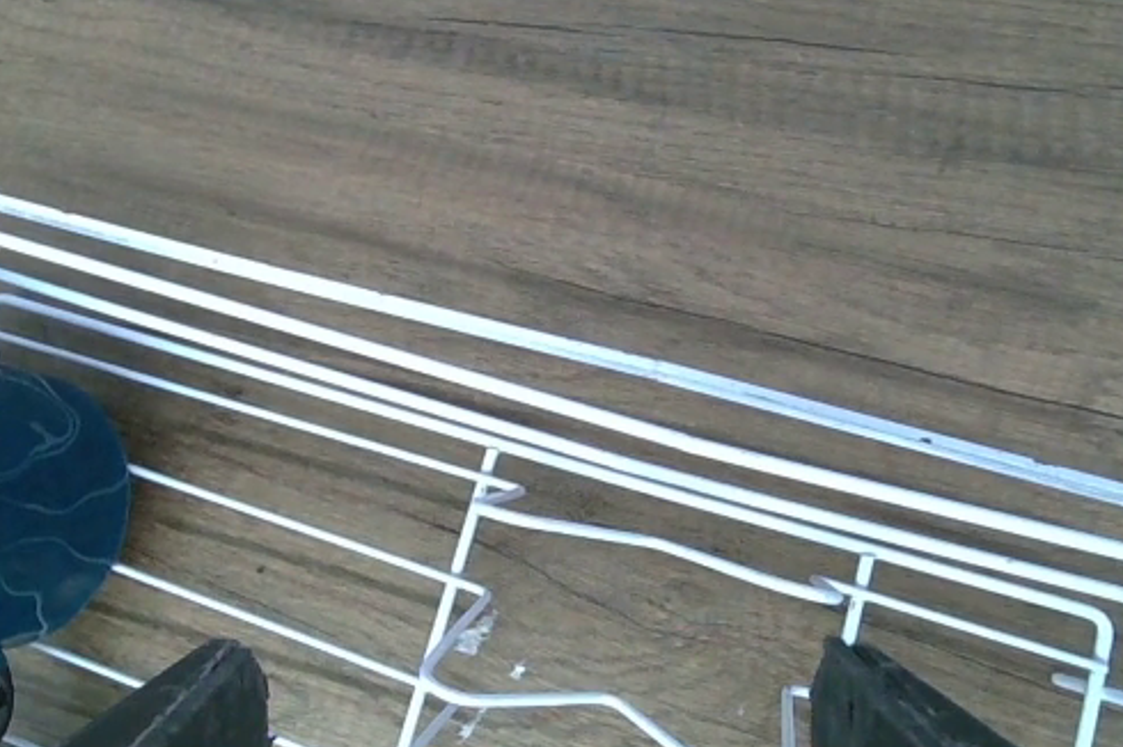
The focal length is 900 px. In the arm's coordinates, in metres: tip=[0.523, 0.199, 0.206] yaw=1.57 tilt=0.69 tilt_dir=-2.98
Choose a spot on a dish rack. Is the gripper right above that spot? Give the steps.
Dish rack: pixel (33, 271)
Spot straight below the gripper: (617, 629)
Gap right in the picture ~ -0.212 m
Gap up in the picture ~ 0.124 m
Picture right, in the arm's axes = (cos(yaw), sin(yaw)) = (cos(1.57), sin(1.57)) = (0.001, 1.000)
Picture up, in the arm's axes = (-sin(yaw), cos(yaw)) = (-1.000, 0.001)
Move = gap right * picture right + gap up * picture up = -0.212 * (0.001, 1.000) + 0.124 * (-1.000, 0.001) = (-0.124, -0.212) m
Goal = tip + move = (0.523, 0.199) + (-0.124, -0.212) = (0.399, -0.013) m
Length of the move = sqrt((-0.124)**2 + (-0.212)**2) = 0.246 m
Lined up (within 0.02 m)? 0.246 >= 0.02, so no
